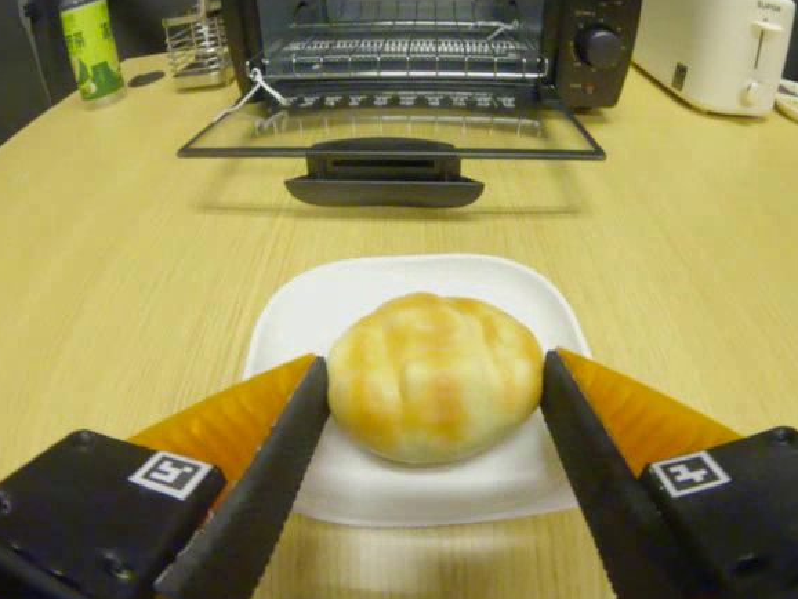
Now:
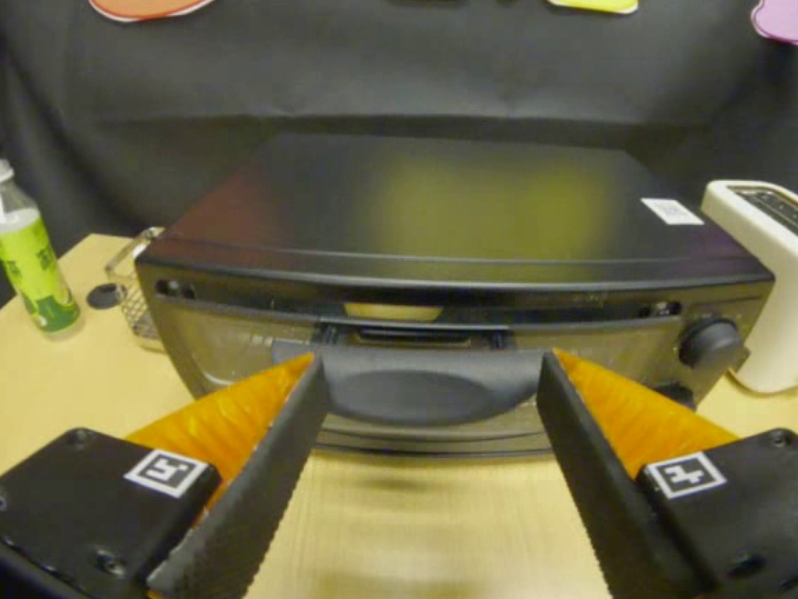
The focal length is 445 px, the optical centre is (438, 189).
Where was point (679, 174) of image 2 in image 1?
out of view
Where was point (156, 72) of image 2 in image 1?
out of view
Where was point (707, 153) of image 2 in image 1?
out of view
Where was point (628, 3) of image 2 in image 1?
out of view
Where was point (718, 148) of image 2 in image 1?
out of view
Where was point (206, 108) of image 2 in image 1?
out of view
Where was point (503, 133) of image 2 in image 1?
out of view
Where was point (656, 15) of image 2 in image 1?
out of view
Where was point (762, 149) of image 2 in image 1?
out of view
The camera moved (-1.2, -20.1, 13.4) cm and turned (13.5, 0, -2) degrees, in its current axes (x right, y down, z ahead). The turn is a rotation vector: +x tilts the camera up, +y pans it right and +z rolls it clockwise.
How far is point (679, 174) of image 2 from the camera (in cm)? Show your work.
In image 1: out of view, so can't triangulate
Depth ≈ 60.6 cm
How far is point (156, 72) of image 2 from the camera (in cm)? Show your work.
In image 1: out of view, so can't triangulate
Depth ≈ 46.9 cm
